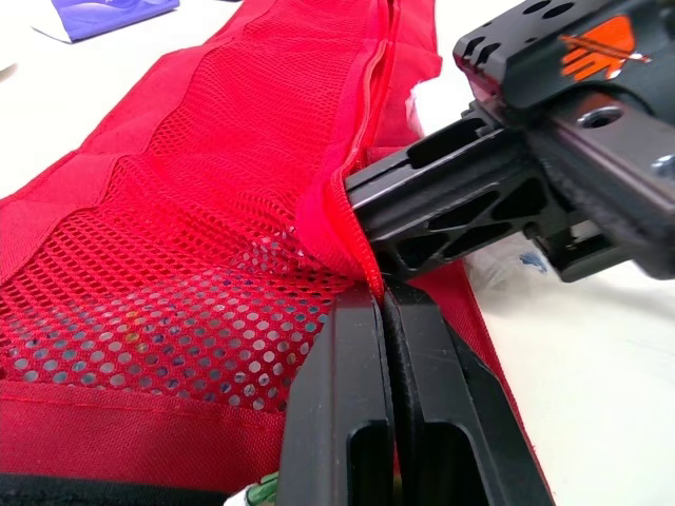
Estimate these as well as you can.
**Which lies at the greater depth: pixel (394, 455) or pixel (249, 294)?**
pixel (249, 294)

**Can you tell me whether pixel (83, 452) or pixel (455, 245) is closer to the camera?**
pixel (83, 452)

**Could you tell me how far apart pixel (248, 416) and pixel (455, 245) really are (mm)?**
65 mm

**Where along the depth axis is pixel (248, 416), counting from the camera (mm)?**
93 mm

